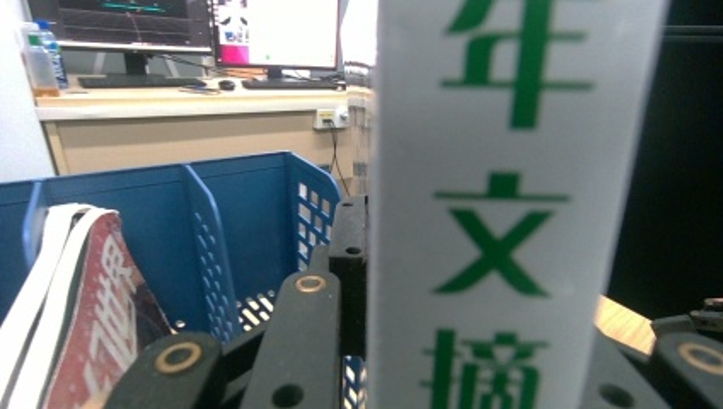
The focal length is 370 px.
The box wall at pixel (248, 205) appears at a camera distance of 307 millimeters.
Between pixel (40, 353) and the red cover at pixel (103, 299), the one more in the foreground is pixel (40, 353).
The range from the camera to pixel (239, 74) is 1774 millimeters.
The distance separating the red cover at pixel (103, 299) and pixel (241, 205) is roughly 138 millimeters.
